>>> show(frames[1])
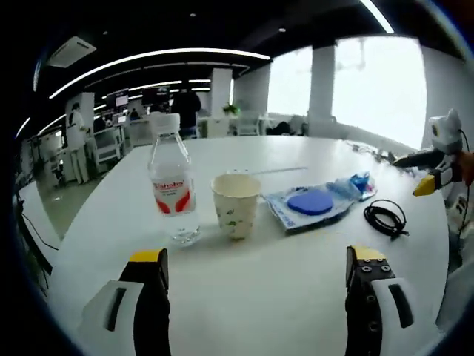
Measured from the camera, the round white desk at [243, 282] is 16.1 centimetres away.
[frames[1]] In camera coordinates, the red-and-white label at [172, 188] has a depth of 15.7 centimetres.
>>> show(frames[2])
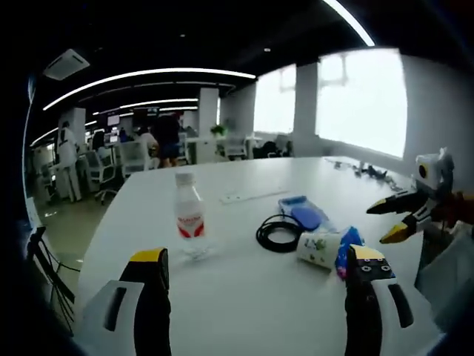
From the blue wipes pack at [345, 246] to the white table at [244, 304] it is 25.3 centimetres.
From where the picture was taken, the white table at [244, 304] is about 19.1 centimetres away.
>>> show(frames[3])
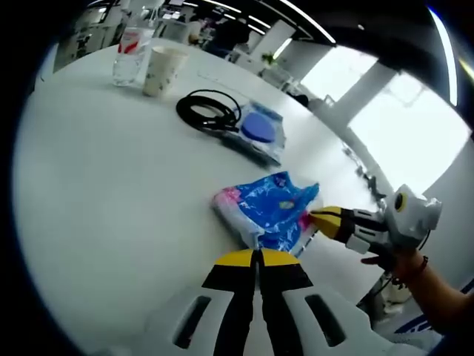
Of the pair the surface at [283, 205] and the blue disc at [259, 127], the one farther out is the blue disc at [259, 127].
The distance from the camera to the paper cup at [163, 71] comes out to 16.4 centimetres.
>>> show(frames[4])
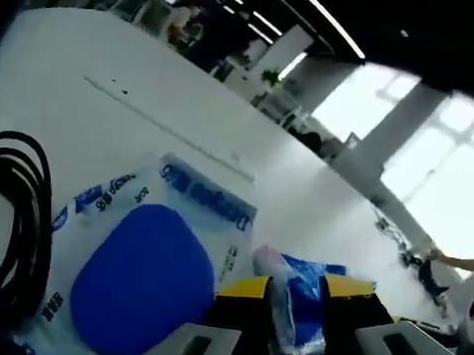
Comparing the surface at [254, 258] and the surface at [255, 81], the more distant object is the surface at [255, 81].
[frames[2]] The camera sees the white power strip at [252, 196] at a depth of 58.0 centimetres.
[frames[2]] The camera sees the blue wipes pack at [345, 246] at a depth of 29.6 centimetres.
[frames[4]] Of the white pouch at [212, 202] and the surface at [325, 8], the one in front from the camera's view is the white pouch at [212, 202].
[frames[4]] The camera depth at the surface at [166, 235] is 13.0 centimetres.
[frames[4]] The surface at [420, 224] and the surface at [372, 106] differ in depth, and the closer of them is the surface at [420, 224].
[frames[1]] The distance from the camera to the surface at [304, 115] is 305.2 centimetres.
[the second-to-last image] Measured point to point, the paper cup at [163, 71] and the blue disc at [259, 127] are 21.2 centimetres apart.
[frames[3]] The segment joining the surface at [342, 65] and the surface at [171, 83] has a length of 406.8 centimetres.
